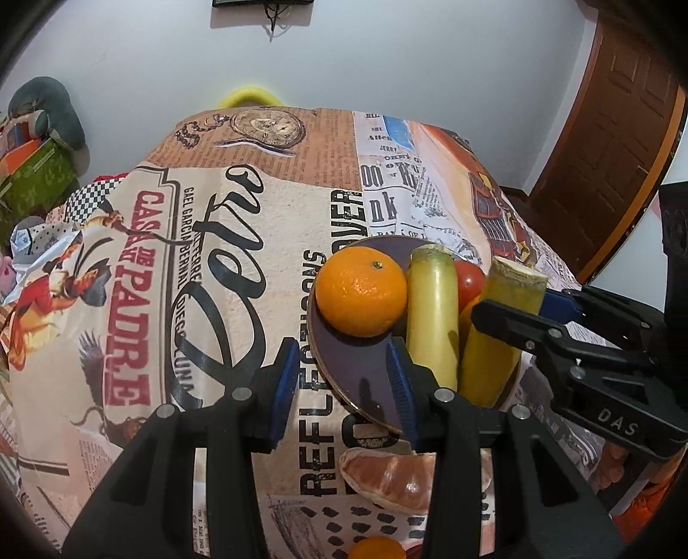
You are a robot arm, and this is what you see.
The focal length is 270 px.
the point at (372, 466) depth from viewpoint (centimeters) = 13.2
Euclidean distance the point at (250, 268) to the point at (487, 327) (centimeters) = 19.1
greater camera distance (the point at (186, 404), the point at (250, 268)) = point at (250, 268)
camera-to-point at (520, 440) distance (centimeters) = 5.0
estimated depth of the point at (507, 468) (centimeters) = 4.6
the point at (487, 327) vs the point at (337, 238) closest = point at (487, 327)
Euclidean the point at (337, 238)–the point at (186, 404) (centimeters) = 21.4
